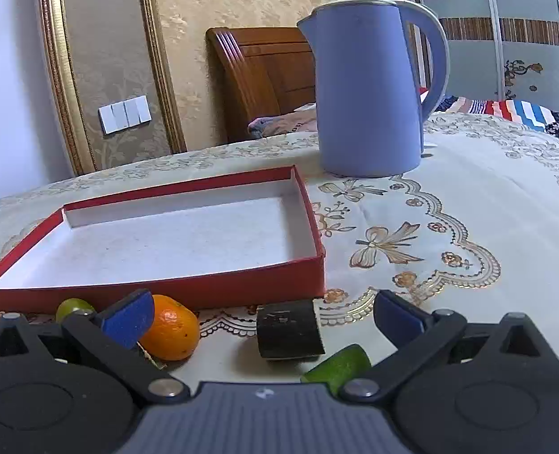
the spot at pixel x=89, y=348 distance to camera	66 millimetres.
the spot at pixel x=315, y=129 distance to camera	1048 millimetres.
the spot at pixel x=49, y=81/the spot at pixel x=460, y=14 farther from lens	The spot at pixel x=460, y=14.
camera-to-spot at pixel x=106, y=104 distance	899 millimetres.
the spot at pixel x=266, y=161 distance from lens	528 millimetres.
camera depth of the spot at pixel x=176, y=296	218 millimetres.
